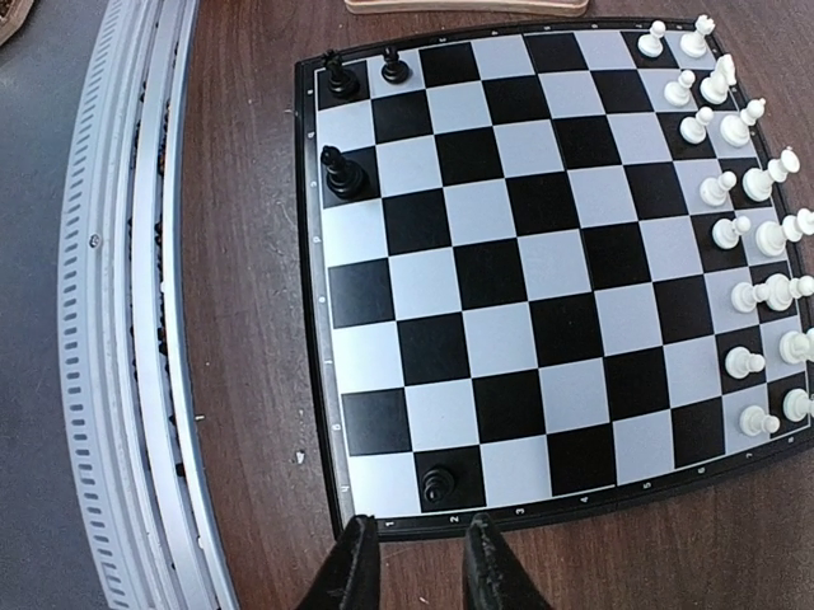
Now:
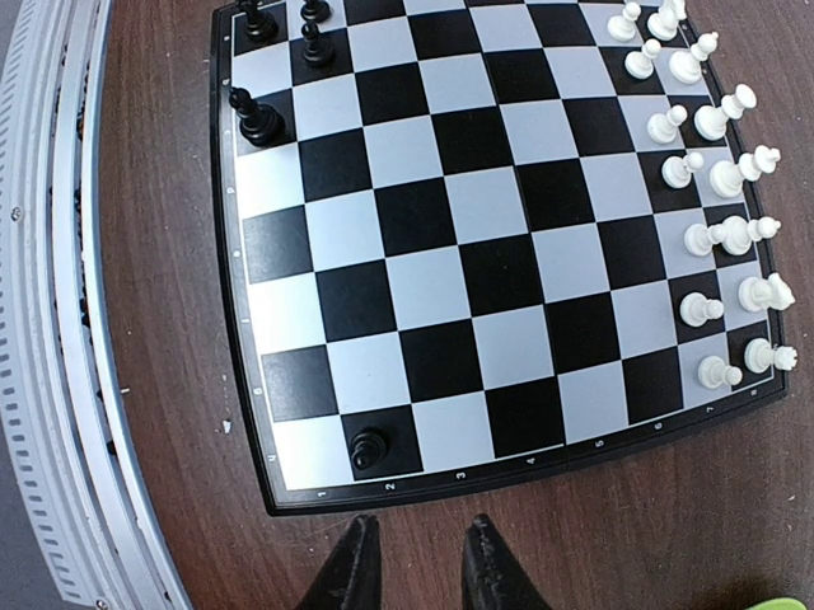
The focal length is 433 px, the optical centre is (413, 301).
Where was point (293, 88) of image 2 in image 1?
[376, 146]
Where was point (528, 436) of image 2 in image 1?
[583, 477]
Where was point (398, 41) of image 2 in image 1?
[474, 105]
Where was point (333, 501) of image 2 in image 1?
[400, 531]
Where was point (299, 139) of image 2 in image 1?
[383, 195]
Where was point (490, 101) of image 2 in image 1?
[559, 166]
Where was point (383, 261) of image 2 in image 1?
[460, 313]
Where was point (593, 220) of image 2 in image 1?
[649, 280]
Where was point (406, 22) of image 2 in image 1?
[480, 86]
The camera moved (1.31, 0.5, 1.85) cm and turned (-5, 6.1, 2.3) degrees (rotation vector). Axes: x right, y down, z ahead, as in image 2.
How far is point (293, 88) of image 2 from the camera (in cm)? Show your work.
Same point in image 1: (376, 146)
Lens distortion: too large to triangulate
Depth by eye ≈ 19.0 cm
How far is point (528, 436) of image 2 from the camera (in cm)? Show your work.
Same point in image 1: (583, 477)
Lens distortion: too large to triangulate
Depth by eye ≈ 17.8 cm
